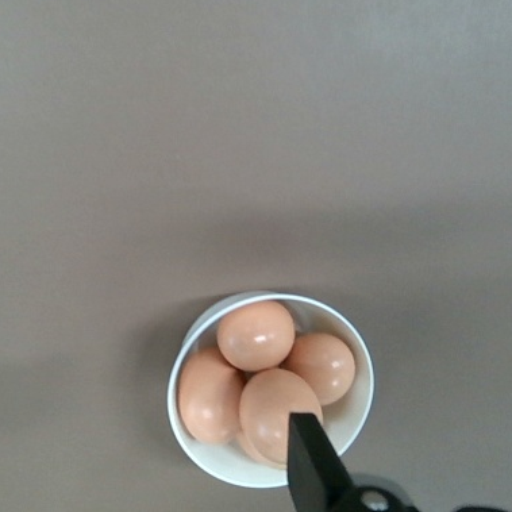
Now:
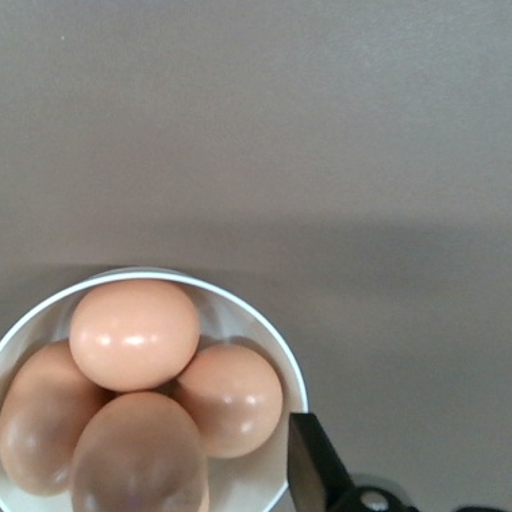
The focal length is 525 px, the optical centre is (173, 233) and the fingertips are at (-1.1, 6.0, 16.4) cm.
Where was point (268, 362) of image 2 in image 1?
[342, 341]
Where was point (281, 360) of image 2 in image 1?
[350, 338]
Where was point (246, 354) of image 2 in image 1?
[327, 337]
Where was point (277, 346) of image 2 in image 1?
[346, 329]
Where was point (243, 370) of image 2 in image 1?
[327, 347]
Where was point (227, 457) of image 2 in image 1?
[326, 403]
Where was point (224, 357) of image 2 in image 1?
[313, 341]
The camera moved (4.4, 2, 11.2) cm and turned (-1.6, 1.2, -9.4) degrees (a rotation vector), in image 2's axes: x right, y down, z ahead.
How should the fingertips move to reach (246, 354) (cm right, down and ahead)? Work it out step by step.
In image 1: (327, 337)
Lens distortion: small
With the camera's turn undone = (327, 337) rotated by (1.6, -1.2, 9.4) degrees = (297, 344)
Parallax in x = 297 - 246 = 51 px
Pixels from centre = 297 - 173 = 124 px
Depth = (focal length · move right - pixels from centre · move ahead) / parallax = (525 · 4.4 - 124 · 11.2) / 51 = (2310 - 1388.8) / 51 = 921.2 / 51 = 18.1 cm
Right of the camera = (x - centre x) · depth / focal length = (246 - 173) · 18.1 / 525 = 2.5 cm
Down from the camera = (y - centre y) · depth / focal length = (354 - 233) · 18.1 / 525 = 4.2 cm
Offset = (right, down, depth) - fingertips = (2.5, 4.2, 18.1) - (-1.1, 6.0, 16.4) = (3.6, -1.8, 1.7) cm
Would the fingertips close on that exact spot? no
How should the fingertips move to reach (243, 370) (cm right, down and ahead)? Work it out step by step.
In image 1: (327, 347)
Lens distortion: small
With the camera's turn undone = (327, 347) rotated by (1.6, -1.2, 9.4) degrees = (295, 354)
Parallax in x = 295 - 243 = 52 px
Pixels from centre = 295 - 173 = 122 px
Depth = (focal length · move right - pixels from centre · move ahead) / parallax = (525 · 4.4 - 122 · 11.2) / 52 = (2310 - 1366.4) / 52 = 943.6 / 52 = 18.1 cm
Right of the camera = (x - centre x) · depth / focal length = (243 - 173) · 18.1 / 525 = 2.4 cm
Down from the camera = (y - centre y) · depth / focal length = (370 - 233) · 18.1 / 525 = 4.7 cm
Offset = (right, down, depth) - fingertips = (2.4, 4.7, 18.1) - (-1.1, 6.0, 16.4) = (3.5, -1.3, 1.7) cm
Would the fingertips close on that exact spot? no
